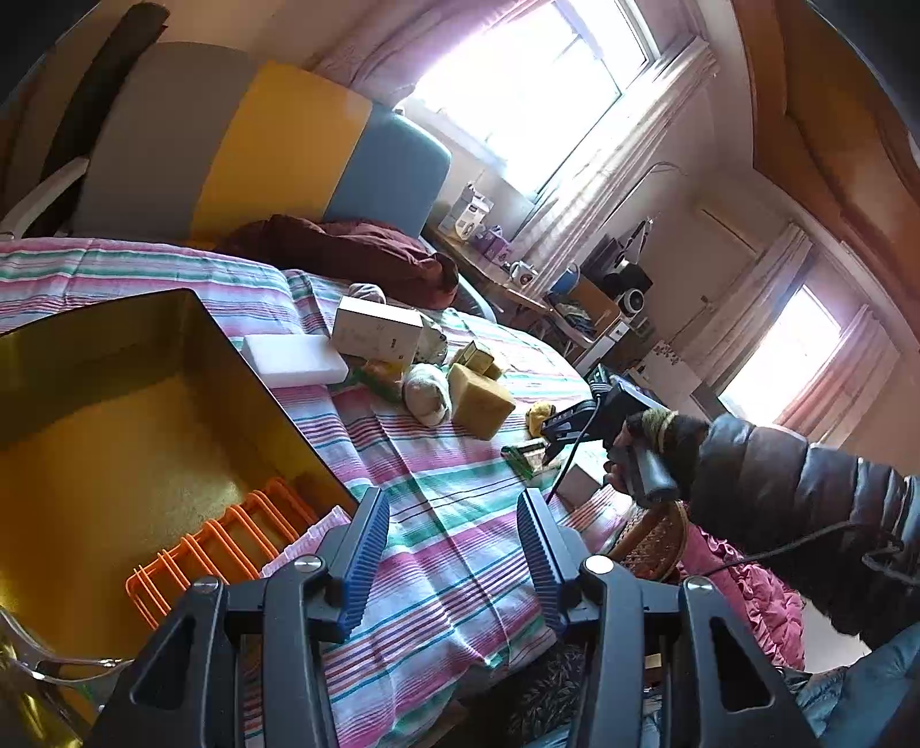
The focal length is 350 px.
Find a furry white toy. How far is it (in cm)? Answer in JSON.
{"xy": [426, 396], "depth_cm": 37.0}
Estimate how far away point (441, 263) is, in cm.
58.4
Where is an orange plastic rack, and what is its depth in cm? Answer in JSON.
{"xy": [253, 531], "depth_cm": 16.7}
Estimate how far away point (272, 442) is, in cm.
22.4
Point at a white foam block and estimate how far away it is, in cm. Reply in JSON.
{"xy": [282, 359], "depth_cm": 29.1}
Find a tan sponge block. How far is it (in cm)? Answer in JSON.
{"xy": [480, 403], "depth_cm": 42.3}
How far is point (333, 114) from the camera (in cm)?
69.2
